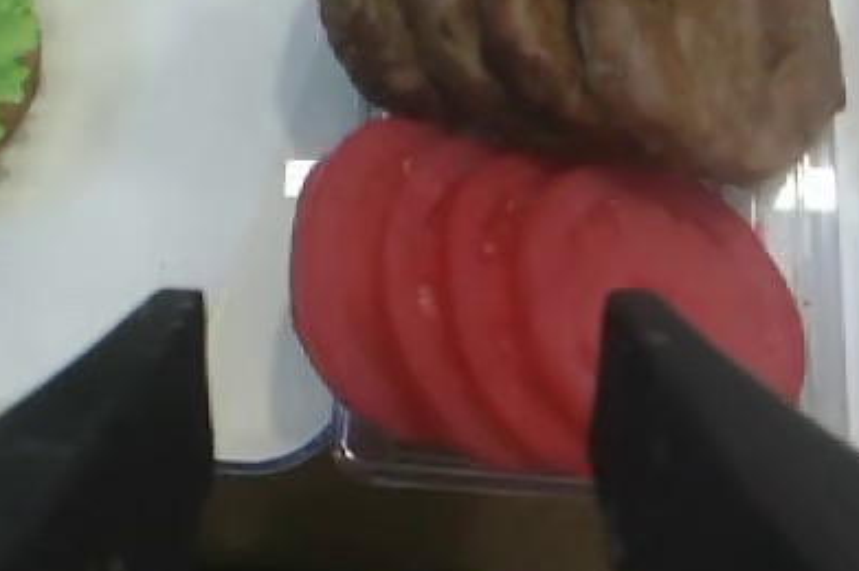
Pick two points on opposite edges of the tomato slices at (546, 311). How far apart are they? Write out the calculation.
Real span ~ 7.8 cm
Edges: (512, 470), (579, 165)
Span in pixels = sqrt((579 - 512)**2 + (470 - 165)**2) = 312 px
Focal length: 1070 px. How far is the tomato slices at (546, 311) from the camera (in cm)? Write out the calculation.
Depth = focal length * real span / span in pixels = 1070 * 7.8 / 312 = 26.8 cm
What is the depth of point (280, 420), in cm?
30.3
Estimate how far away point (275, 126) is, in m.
0.332
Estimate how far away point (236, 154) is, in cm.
33.1
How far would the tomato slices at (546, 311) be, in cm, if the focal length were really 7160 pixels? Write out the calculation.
Depth = focal length * real span / span in pixels = 7160 * 7.8 / 312 = 179.0 cm
